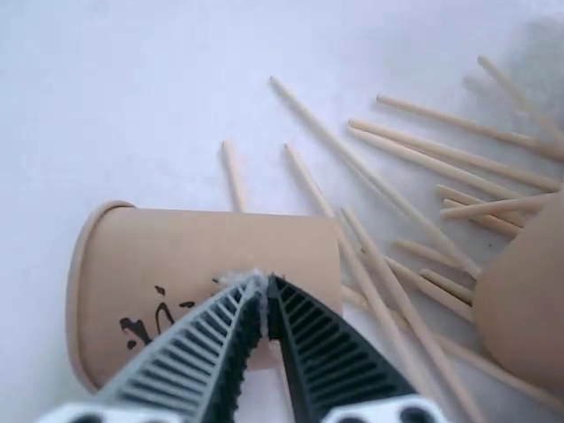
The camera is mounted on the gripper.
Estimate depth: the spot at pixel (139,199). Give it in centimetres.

Around 19.5 cm

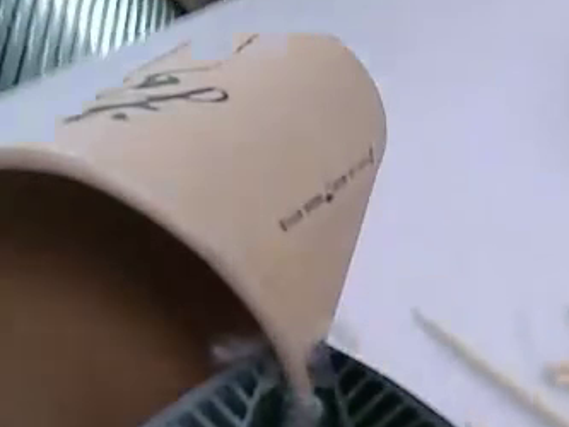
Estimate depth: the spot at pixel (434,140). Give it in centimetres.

Around 31.9 cm

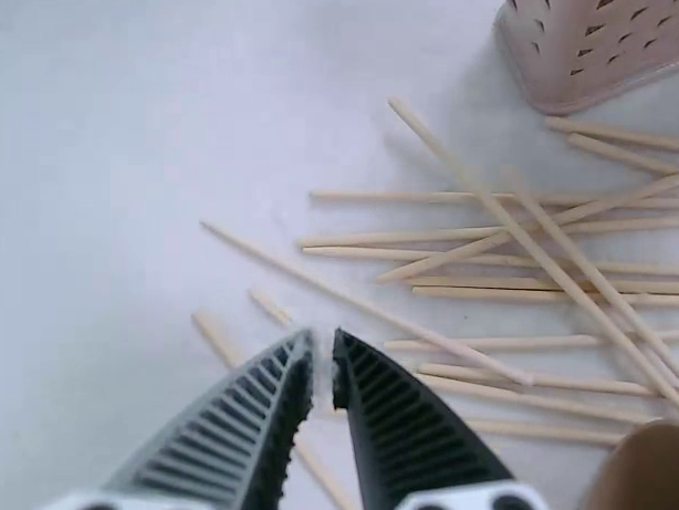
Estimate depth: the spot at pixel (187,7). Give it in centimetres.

Around 27.1 cm

